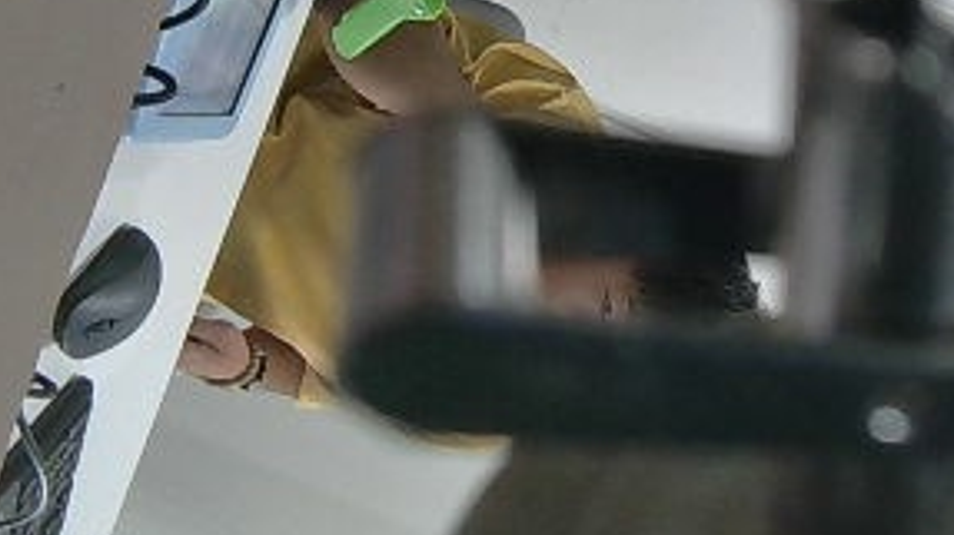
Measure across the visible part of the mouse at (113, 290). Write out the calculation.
Physical size ≈ 9.6 cm
Endpoints: (61, 350), (155, 243)
Size in the image = √((155 − 61)² + (350 − 243)²) = 142 px
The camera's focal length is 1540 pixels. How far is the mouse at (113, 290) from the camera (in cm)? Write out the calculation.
Depth = focal length × physical size ÷ size in the image = 1540 × 9.6 ÷ 142 = 104.1 cm
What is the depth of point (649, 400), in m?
0.13
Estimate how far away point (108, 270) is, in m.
1.01
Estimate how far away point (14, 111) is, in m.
0.51
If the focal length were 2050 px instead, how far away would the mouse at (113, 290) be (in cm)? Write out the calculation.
Depth = focal length × physical size ÷ size in the image = 2050 × 9.6 ÷ 142 = 138.6 cm
